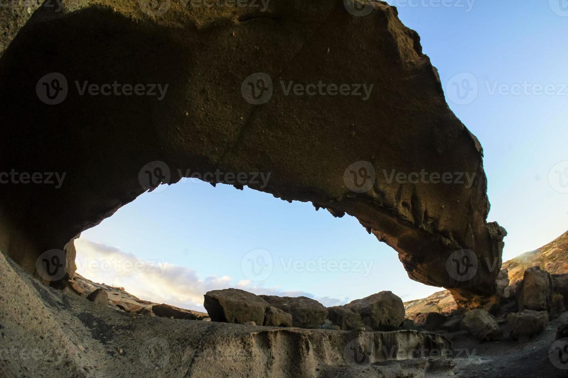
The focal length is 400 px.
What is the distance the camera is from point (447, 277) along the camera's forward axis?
27.2 ft

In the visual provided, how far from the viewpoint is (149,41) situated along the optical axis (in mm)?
3912

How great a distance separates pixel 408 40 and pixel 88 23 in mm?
3830

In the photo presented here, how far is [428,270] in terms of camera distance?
8289 millimetres

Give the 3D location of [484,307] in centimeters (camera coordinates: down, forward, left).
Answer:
(252, 848, -427)

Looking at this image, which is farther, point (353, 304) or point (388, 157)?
point (353, 304)

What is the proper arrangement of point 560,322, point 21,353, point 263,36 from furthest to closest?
point 560,322 → point 263,36 → point 21,353

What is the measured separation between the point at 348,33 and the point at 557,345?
14.1ft

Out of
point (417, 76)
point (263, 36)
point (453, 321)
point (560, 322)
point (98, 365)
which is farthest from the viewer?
point (453, 321)

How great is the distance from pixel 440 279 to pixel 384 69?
5.08m

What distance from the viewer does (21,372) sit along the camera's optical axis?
7.54 ft

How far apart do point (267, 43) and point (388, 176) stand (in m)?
3.12

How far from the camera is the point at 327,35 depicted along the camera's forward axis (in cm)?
464

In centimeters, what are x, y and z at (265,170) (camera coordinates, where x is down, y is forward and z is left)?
(-27, 565, 26)

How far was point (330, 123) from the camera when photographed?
5.57 metres

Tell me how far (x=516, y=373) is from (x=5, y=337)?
16.9ft

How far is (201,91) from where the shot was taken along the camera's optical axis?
4.60m

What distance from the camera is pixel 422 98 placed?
563cm

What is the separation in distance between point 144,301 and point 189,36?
689 centimetres

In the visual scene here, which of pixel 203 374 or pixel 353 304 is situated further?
pixel 353 304

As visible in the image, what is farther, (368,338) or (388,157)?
(388,157)

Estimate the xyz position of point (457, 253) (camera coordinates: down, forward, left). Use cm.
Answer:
(128, 796, -348)

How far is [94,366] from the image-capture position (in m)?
3.09
